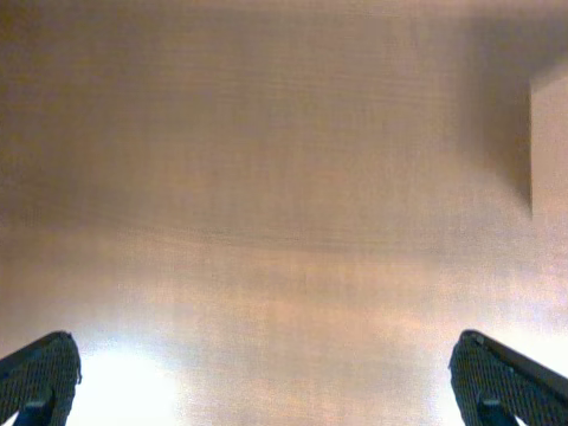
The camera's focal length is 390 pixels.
Question: Which one is closer up, pixel <63, 121> or pixel <24, 388>?
[A] pixel <24, 388>
[B] pixel <63, 121>
Answer: A

Question: pixel <540, 259> further than 22 inches from cam
[A] Yes
[B] No
Answer: B

Question: What's the camera's distance to pixel <439, 238>?
[A] 26.3 inches
[B] 68.6 inches
[C] 42.5 inches
[D] 16.3 inches
Answer: D

Question: How far into the scene is pixel <502, 201>, counting from the camera?
[A] 34.9 inches
[B] 16.1 inches
[C] 75.6 inches
[D] 7.5 inches
Answer: B

